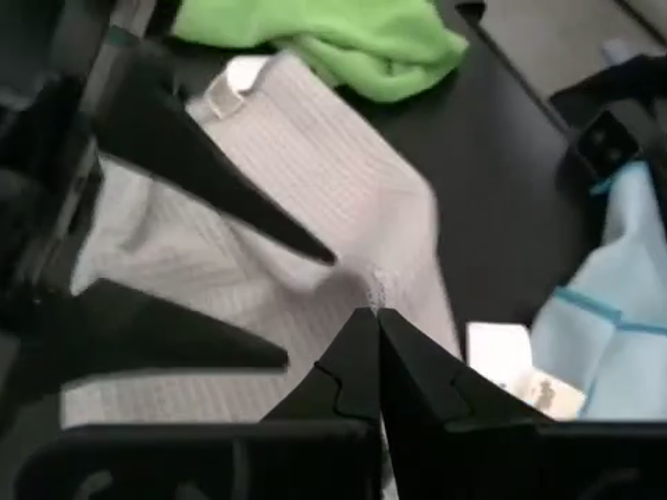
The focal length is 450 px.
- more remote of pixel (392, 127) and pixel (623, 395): pixel (392, 127)
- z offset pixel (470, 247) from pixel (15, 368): 19.9 centimeters
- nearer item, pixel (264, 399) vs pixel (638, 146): pixel (264, 399)
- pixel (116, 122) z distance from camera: 10.9 centimeters
